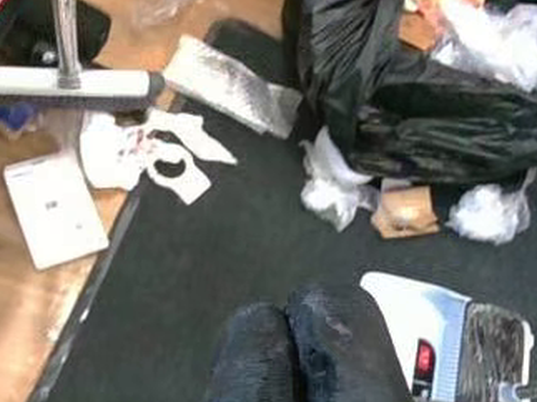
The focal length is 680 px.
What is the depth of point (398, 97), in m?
0.87
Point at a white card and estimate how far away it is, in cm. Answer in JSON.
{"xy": [55, 210], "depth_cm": 84.6}
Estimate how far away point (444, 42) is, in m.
0.92
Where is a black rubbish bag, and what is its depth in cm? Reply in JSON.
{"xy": [406, 115], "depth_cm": 89.8}
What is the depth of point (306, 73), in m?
0.84
